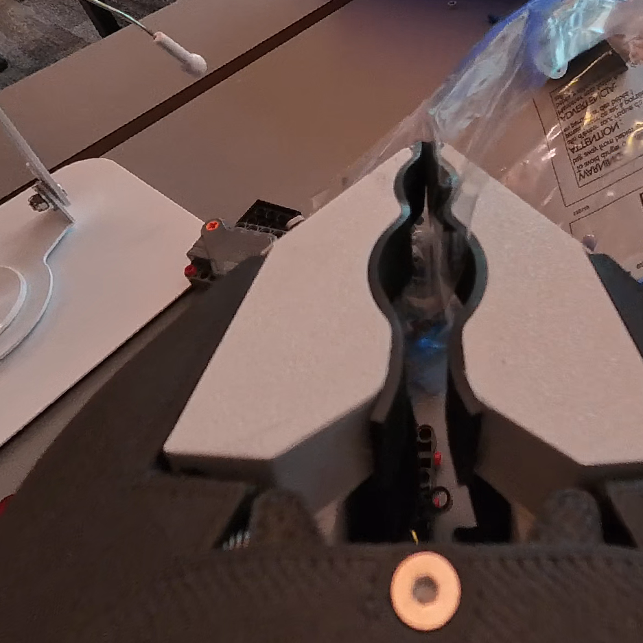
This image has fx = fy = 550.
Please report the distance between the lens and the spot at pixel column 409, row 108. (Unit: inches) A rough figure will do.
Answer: 14
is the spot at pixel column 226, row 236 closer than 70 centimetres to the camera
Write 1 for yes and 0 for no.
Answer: 1
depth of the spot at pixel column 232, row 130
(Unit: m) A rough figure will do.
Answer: 0.39
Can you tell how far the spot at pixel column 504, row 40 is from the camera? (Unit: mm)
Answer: 134
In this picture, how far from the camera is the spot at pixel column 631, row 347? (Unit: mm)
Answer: 73
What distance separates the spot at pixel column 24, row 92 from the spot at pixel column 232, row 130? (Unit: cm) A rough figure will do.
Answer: 22
